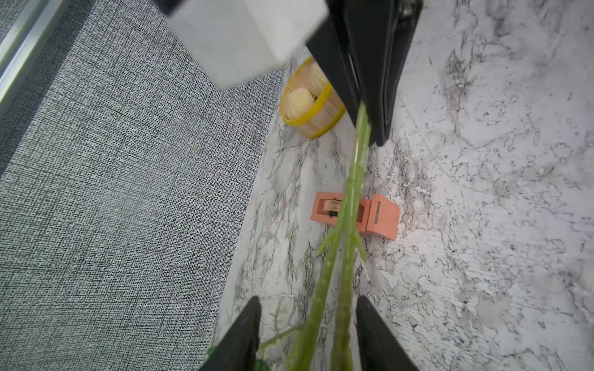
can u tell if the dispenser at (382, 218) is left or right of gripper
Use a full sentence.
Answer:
With respect to the fingers, the dispenser at (382, 218) is located on the right.
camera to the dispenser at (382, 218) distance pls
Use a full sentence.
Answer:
The estimated depth of the dispenser at (382, 218) from the camera is 247 millimeters.
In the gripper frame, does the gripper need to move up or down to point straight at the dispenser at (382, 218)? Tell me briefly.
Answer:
You'd move down.
